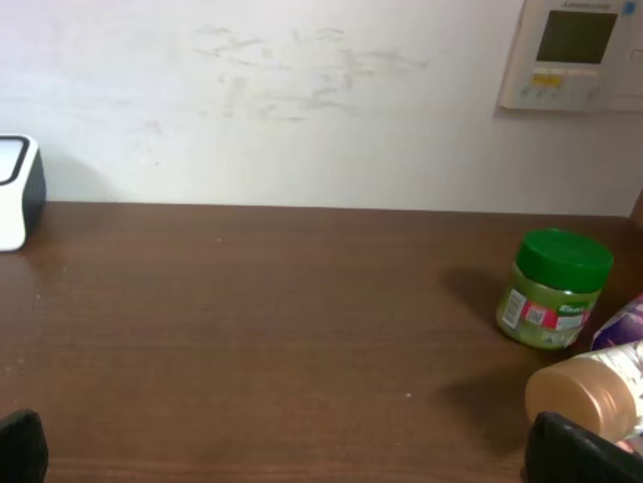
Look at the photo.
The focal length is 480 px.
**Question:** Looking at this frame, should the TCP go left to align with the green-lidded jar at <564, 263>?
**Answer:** no

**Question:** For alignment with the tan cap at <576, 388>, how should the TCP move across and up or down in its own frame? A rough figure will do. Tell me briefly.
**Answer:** You'd move 6 inches to the right and 4 inches down.

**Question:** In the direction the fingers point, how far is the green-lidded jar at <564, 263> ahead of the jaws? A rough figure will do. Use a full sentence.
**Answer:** The remaining forward travel before the fingers are even with the green-lidded jar at <564, 263> is 10 inches.

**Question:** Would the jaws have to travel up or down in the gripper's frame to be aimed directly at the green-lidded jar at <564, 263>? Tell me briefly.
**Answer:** The gripper should go down.

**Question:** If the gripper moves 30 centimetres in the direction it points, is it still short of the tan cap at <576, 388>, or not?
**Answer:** no

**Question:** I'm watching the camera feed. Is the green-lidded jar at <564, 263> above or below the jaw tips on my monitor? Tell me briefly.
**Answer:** The green-lidded jar at <564, 263> appears above the jaw tips in the picture.

